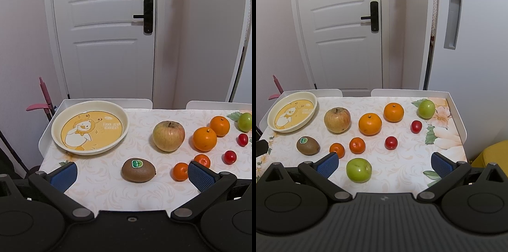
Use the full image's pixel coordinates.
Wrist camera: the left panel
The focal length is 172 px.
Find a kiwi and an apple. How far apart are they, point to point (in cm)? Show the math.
Kiwi: pixel (138, 170), depth ≈ 31.3 cm
Apple: pixel (168, 135), depth ≈ 35.3 cm
Difference across the image ≈ 8.9 cm
Depth difference = 35.3 − 31.3 = 4.0 cm
Straight-line distance = √(difference across the image² + depth difference²) = √(8.9² + 4.0²) = 9.8 cm
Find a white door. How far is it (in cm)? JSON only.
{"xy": [103, 33], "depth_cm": 113.5}
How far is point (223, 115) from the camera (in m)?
0.492
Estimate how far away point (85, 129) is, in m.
0.439
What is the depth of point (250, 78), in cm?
50.0
